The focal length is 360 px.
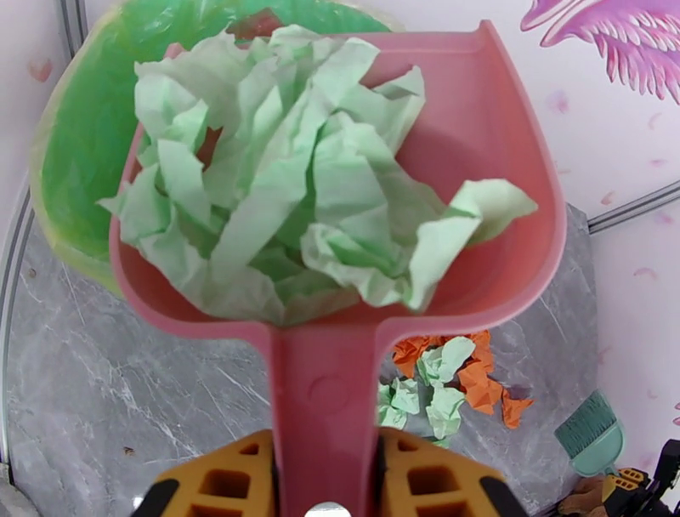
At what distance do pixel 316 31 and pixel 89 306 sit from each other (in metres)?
0.35

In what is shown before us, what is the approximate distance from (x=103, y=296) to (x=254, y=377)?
195 millimetres

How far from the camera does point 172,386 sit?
34.2 centimetres

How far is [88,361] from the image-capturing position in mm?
310

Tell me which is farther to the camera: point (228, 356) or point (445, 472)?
point (228, 356)

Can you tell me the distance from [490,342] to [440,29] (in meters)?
0.46

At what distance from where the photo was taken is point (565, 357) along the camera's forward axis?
58.8 cm

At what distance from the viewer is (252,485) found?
63mm

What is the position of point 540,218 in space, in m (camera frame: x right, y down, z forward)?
(0.058, -0.013, 0.085)

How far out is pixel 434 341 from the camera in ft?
1.50

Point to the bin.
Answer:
(76, 170)

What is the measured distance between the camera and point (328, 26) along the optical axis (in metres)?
0.22

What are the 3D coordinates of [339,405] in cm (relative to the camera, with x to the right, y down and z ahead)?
(0.2, 2.8, 7.0)

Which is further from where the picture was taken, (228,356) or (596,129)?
(596,129)

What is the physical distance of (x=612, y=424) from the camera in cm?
32.1

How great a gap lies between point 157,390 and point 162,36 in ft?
1.10

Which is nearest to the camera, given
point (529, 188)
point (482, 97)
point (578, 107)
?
point (529, 188)

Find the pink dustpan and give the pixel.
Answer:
(510,170)

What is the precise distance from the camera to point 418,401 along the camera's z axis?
0.44m
